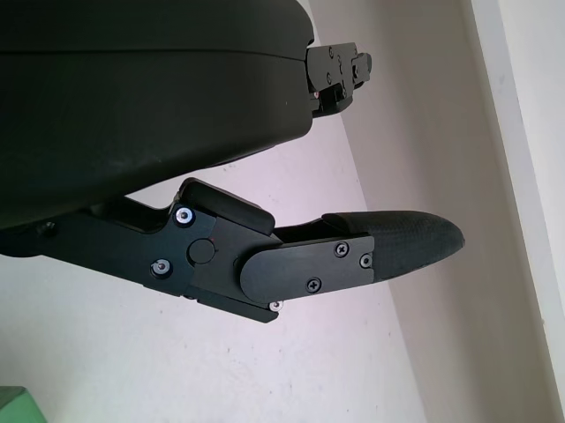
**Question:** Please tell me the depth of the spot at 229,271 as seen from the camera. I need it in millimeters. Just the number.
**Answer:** 83

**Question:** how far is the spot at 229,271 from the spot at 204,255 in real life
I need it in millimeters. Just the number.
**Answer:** 8

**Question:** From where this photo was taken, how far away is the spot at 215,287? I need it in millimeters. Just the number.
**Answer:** 83

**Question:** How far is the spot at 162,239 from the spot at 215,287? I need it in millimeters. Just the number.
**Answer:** 17

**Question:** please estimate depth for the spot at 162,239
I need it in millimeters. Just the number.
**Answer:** 76

